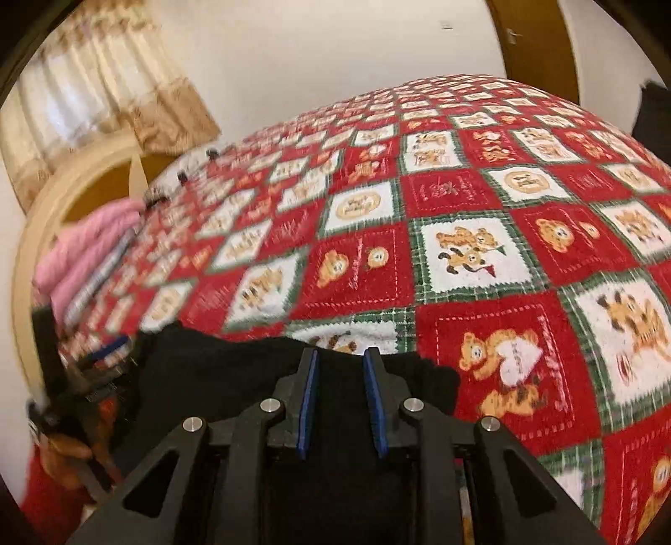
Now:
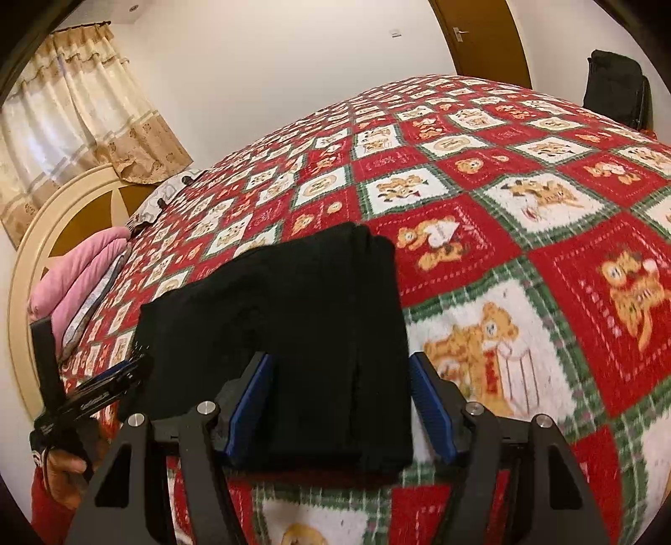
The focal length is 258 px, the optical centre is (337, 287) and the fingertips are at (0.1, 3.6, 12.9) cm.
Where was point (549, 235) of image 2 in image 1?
[632, 410]
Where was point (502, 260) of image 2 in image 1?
[577, 440]
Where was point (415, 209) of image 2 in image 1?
[489, 301]
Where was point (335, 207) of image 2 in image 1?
[379, 257]
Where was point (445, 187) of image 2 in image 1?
[527, 268]
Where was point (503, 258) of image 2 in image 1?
[580, 437]
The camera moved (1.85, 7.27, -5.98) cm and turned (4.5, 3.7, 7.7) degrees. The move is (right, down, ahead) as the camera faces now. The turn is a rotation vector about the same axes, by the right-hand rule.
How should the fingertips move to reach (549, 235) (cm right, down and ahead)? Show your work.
In image 1: (632, 410)
Lens distortion: too large to triangulate
Depth by eye ~ 11.2 cm
Right of the camera ~ 12.6 cm
Down from the camera ~ -3.1 cm
From the fingertips = (right, down, depth) - fingertips = (12.6, -3.1, 11.2) - (0.1, 3.6, 12.9) = (12.5, -6.7, -1.7) cm
Would closing now pinch that exact spot? no
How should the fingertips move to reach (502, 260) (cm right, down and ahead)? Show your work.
In image 1: (577, 440)
Lens distortion: too large to triangulate
Depth by eye ~ 12.6 cm
Right of the camera ~ 9.5 cm
Down from the camera ~ -1.6 cm
From the fingertips = (right, down, depth) - fingertips = (9.5, -1.6, 12.6) - (0.1, 3.6, 12.9) = (9.4, -5.2, -0.3) cm
Would closing now pinch that exact spot? no
